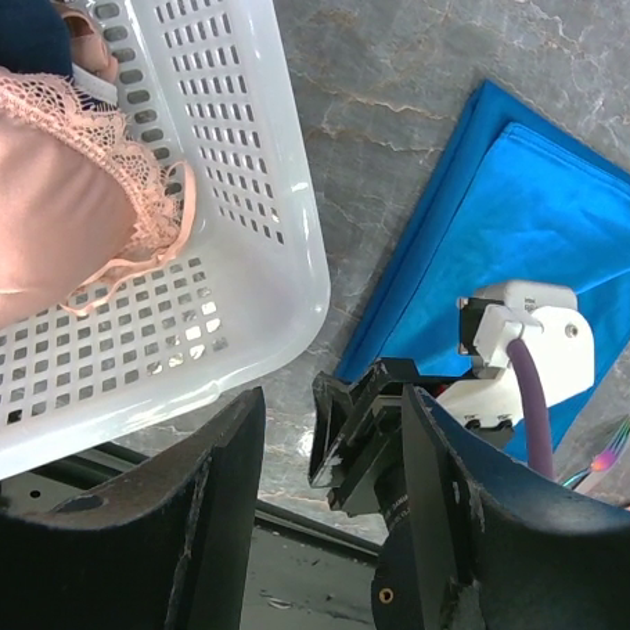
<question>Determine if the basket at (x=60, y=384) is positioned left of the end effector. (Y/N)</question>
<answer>Y</answer>
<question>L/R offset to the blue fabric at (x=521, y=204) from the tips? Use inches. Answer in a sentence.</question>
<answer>The lateral shift required before the jaws line up with the blue fabric at (x=521, y=204) is 5.0 in right.</answer>
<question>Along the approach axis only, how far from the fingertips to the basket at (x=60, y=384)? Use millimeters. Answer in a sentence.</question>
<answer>For the fingertips to be even with the basket at (x=60, y=384), the arm must advance 61 mm.</answer>
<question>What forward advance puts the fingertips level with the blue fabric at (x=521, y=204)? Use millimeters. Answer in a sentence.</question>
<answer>Depth-wise, along the approach, the blue fabric at (x=521, y=204) lies in front of the fingers by 224 mm.</answer>
